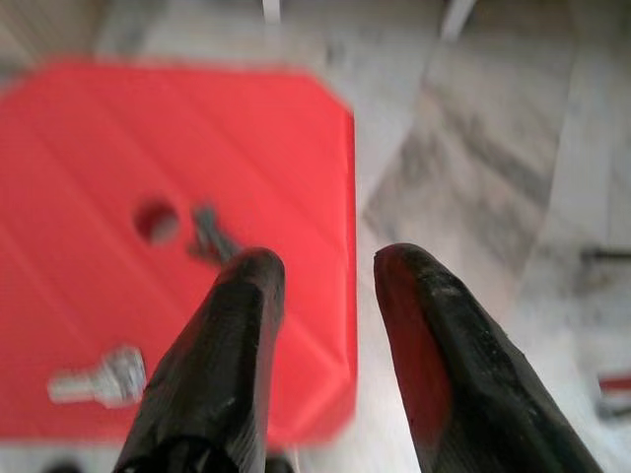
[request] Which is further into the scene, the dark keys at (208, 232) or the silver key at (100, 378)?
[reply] Of the dark keys at (208, 232) and the silver key at (100, 378), the more distant from the viewpoint is the dark keys.
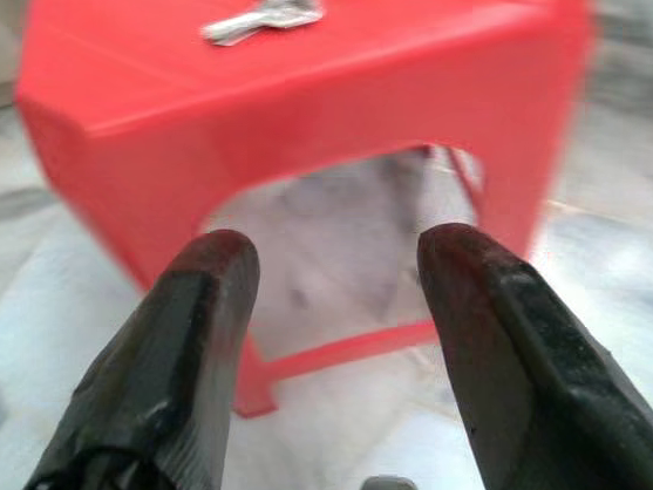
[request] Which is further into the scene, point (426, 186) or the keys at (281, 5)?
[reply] Of point (426, 186) and the keys at (281, 5), the more distant from the viewpoint is point (426, 186).
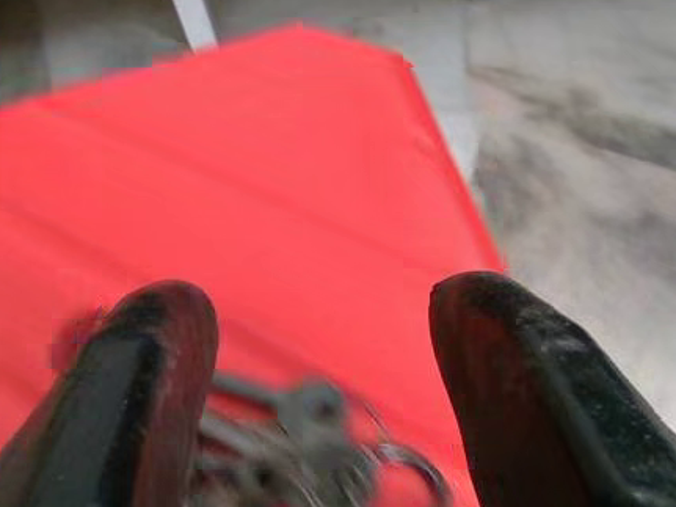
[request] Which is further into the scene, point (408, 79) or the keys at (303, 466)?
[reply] Of point (408, 79) and the keys at (303, 466), the more distant from the viewpoint is point (408, 79).
